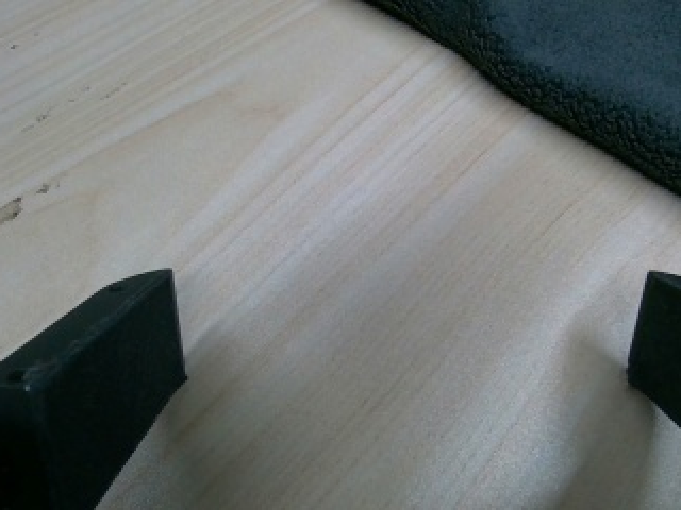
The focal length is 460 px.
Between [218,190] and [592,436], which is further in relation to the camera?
[218,190]

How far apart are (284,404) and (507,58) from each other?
108mm

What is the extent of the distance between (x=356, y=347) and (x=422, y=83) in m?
0.080

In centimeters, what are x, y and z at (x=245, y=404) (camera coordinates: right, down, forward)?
(-1.9, 3.1, 9.5)

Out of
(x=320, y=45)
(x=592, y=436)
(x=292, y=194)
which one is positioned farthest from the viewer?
(x=320, y=45)

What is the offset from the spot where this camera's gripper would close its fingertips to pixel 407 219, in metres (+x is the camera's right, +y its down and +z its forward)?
(0.001, -0.015, 0.001)

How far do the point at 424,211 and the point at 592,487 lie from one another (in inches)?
2.67

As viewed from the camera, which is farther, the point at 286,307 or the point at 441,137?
the point at 441,137

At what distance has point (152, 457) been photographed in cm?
9.1

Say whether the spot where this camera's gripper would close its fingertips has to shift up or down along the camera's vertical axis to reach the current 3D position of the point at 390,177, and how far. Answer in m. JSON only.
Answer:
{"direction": "up", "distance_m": 0.027}

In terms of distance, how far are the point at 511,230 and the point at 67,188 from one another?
0.371 feet

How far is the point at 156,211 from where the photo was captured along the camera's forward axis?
0.383ft

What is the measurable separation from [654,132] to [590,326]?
55 millimetres

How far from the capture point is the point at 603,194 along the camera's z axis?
0.113 m

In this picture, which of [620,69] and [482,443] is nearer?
[482,443]

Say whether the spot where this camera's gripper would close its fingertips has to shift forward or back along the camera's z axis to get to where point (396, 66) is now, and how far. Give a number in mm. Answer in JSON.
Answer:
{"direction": "forward", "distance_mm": 25}

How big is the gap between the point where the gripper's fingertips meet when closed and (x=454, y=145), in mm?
40

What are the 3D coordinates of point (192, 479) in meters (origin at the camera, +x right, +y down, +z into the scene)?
(-0.028, 0.043, 0.089)

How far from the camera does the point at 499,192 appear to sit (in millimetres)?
115

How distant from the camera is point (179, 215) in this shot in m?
0.116

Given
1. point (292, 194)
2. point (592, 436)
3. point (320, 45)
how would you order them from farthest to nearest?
point (320, 45)
point (292, 194)
point (592, 436)

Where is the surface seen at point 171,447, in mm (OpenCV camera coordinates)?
(-33, 38, 92)

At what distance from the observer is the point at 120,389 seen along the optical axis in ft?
0.225

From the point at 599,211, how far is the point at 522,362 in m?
0.045

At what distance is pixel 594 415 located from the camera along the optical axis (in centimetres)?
9.0

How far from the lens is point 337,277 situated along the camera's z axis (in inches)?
4.19

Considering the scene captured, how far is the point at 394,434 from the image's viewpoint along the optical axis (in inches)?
3.57
